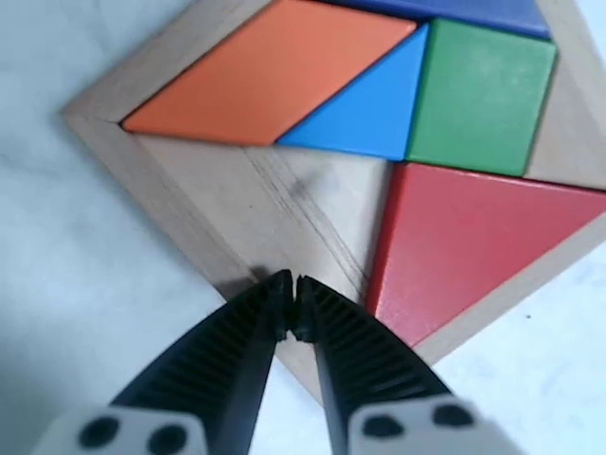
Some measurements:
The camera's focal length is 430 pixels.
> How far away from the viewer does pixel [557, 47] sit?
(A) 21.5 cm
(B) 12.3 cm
(B)
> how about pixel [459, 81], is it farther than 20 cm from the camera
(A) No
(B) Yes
(A)
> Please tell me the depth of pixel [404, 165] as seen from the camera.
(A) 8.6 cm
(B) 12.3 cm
(B)
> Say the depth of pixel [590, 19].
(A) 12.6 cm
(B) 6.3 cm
(A)
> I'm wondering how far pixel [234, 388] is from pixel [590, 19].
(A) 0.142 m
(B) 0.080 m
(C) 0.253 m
(A)
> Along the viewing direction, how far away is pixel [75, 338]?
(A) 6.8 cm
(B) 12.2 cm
(B)
